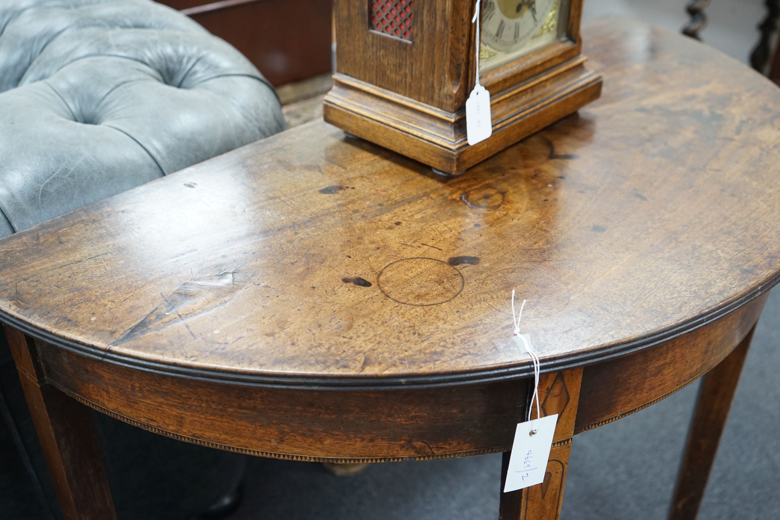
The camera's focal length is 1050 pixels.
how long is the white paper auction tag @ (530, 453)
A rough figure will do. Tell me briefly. Around 6 centimeters long.
